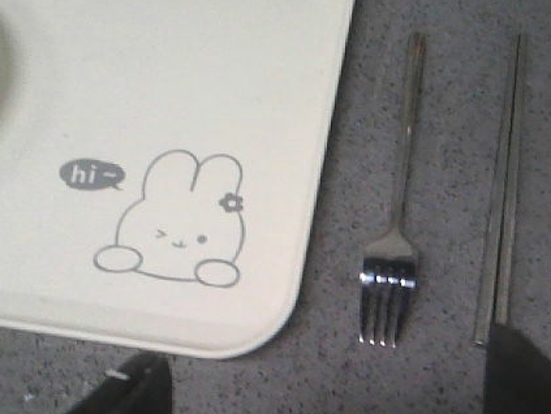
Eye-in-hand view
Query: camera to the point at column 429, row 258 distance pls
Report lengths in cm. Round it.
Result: Depth: 30 centimetres.
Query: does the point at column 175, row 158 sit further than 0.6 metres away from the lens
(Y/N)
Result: N.
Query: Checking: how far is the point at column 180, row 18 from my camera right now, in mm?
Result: The depth is 374 millimetres.
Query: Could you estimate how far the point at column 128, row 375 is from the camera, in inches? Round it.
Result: 4 inches, roughly.
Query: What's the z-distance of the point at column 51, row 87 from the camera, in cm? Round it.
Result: About 35 centimetres from the camera.
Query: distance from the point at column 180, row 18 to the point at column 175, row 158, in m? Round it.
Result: It comes to 0.09 metres.
